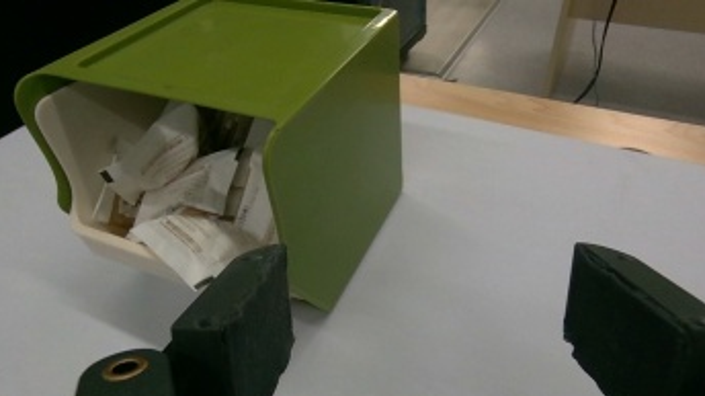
- Estimate how far from the lens the thin white paper sachet at <142, 169> is.
[a] 45.1 centimeters
[b] 22.6 centimeters
[c] 89.6 centimeters
- b
- how far is it the thin white paper sachet at <142, 169> to the green box at <289, 62>
[a] 6.3 centimeters
[b] 9.4 centimeters
- b
- At what distance from the camera does the green box appear?
[a] 21.0 centimeters
[b] 3.3 centimeters
[c] 11.3 centimeters
[d] 6.1 centimeters
- a
